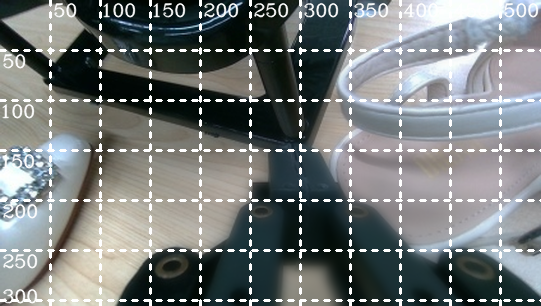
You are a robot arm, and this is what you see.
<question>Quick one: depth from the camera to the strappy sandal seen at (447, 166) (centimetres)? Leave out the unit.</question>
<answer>14.9</answer>
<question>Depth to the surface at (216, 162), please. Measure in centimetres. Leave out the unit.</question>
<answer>19.1</answer>
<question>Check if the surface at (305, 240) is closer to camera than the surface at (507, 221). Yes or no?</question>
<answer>Yes.</answer>
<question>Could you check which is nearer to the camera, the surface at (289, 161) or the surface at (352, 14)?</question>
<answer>surface at (289, 161)</answer>
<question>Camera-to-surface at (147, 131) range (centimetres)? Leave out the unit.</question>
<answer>21.9</answer>
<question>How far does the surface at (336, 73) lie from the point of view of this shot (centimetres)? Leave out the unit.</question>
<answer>19.3</answer>
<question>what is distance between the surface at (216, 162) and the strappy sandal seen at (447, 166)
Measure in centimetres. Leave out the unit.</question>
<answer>13.9</answer>
